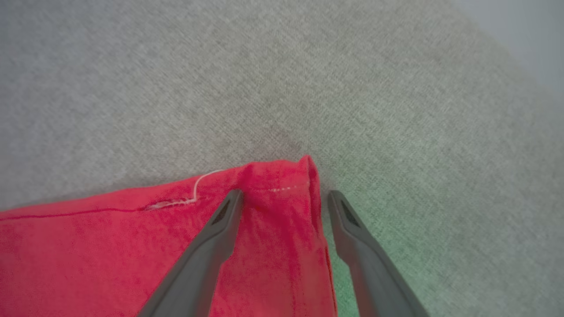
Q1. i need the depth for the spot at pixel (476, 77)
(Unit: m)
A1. approx. 0.131 meters

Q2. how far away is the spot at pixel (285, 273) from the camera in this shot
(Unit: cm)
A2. approx. 10.8 centimeters

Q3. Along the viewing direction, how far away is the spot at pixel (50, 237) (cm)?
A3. approx. 10.9 centimeters

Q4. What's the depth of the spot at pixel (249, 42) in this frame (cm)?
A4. approx. 12.1 centimeters

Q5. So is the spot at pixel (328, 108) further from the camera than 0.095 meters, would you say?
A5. yes

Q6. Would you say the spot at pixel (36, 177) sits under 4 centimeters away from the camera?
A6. no

